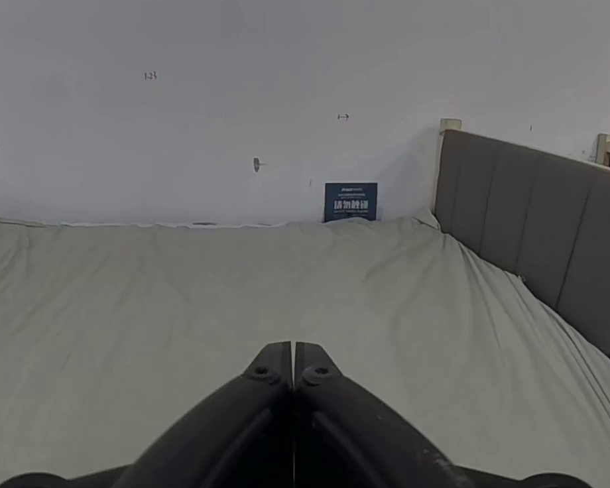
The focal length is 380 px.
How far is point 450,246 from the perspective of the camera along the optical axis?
937mm

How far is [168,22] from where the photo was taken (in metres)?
0.959

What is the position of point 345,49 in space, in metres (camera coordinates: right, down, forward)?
(0.130, -0.599, 1.054)

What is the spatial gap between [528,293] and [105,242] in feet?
3.389

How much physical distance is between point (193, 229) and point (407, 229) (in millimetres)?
640

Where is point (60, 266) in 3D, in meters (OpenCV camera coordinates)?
(-0.588, 0.074, 0.789)

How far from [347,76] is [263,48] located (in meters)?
0.278

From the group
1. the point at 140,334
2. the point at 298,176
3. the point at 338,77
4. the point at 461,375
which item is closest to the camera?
the point at 461,375

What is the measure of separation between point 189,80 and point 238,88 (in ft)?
0.506

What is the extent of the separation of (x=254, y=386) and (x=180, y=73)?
1.147 metres

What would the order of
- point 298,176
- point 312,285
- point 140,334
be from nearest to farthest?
point 140,334, point 312,285, point 298,176

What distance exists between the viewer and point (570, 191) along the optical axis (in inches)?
22.23

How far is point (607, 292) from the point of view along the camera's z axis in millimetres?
468

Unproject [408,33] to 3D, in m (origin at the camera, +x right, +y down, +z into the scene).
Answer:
(0.339, -0.668, 1.051)

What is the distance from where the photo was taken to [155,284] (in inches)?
30.08

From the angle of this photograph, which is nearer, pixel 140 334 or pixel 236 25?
pixel 140 334

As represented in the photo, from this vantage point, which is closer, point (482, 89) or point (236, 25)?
point (236, 25)

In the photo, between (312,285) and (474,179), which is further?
(474,179)

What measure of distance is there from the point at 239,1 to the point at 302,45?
0.241 metres

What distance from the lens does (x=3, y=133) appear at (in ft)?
3.316

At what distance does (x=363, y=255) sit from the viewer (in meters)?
0.925

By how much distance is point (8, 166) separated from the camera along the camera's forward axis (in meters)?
1.055

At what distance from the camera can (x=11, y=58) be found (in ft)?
3.001
